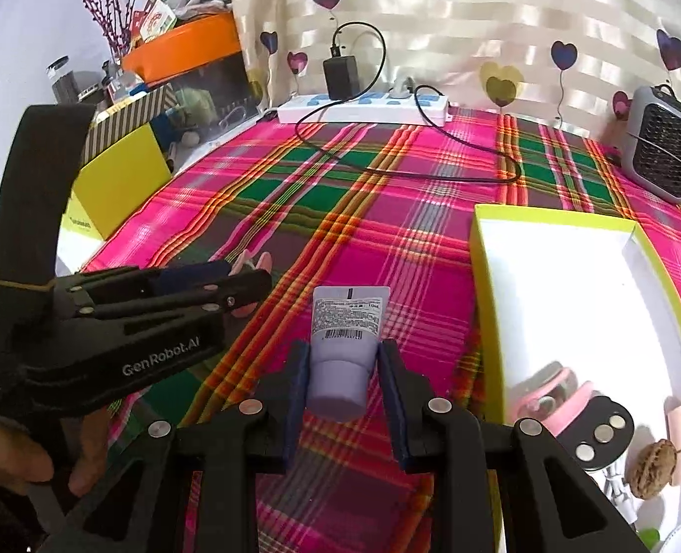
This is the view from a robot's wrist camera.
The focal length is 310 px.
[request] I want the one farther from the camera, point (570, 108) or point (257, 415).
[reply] point (570, 108)
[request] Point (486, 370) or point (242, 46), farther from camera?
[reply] point (242, 46)
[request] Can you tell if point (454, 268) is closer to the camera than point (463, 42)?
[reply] yes
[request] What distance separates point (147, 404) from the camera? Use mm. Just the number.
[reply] 154
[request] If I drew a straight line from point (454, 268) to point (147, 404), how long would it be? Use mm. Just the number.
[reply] 220
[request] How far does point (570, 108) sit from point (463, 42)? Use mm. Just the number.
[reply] 184
